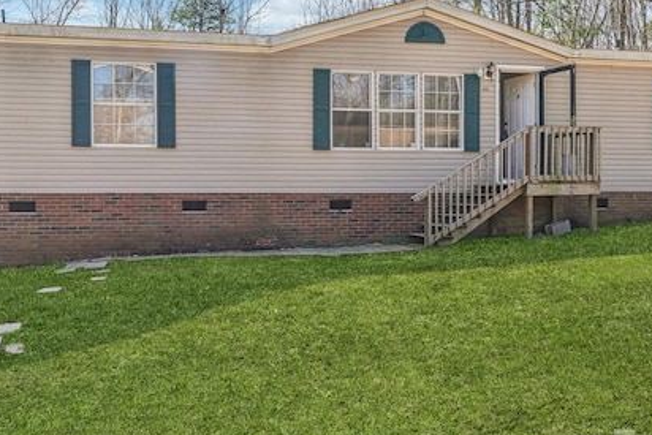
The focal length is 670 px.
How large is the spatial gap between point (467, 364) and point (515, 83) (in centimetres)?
780

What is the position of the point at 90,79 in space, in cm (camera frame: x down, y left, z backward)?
(-198, 337, -935)

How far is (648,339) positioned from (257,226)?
6.10 m

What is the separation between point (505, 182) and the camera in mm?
10465

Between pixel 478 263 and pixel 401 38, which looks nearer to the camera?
pixel 478 263

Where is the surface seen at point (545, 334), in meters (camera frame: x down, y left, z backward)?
(0.89, -1.68, -5.40)

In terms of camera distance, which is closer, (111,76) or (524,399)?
(524,399)

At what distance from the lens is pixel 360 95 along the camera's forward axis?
1051 centimetres

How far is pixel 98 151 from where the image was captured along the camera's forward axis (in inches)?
372

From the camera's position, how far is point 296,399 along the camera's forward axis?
456 cm

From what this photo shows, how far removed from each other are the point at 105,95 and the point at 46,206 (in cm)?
180

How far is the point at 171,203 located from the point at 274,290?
343cm

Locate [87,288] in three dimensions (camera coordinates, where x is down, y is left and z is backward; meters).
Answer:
(0.79, 2.64, -7.33)

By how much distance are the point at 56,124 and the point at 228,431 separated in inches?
260

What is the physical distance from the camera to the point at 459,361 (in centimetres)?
503

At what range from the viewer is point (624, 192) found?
38.4 feet

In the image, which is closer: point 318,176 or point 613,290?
point 613,290

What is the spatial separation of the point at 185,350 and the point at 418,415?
207 centimetres

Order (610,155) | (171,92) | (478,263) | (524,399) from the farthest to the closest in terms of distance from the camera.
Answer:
(610,155) → (171,92) → (478,263) → (524,399)

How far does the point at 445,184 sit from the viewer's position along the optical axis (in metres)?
10.5

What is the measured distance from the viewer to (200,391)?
4.70 meters

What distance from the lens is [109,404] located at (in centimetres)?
454

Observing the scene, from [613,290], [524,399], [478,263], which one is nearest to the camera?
[524,399]
